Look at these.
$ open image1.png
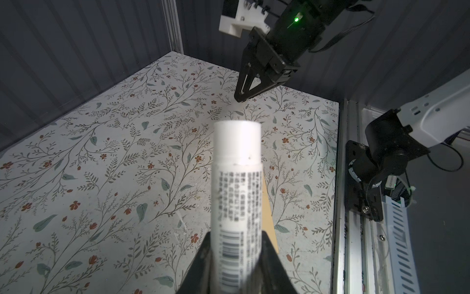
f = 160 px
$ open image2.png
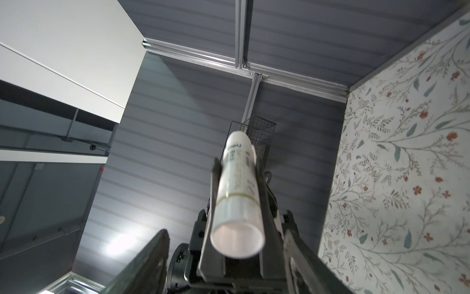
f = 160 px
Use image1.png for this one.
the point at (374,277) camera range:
0.279 m
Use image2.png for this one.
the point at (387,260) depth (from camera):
0.342 m
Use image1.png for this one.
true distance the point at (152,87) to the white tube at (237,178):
0.595 m
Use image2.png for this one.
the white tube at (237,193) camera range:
0.087 m
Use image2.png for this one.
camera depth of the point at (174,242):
0.682 m
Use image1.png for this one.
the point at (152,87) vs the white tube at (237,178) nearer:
The white tube at (237,178)
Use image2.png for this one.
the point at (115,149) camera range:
0.751 m
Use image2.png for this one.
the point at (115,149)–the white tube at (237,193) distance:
0.839 m
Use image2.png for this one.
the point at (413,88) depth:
0.388 m
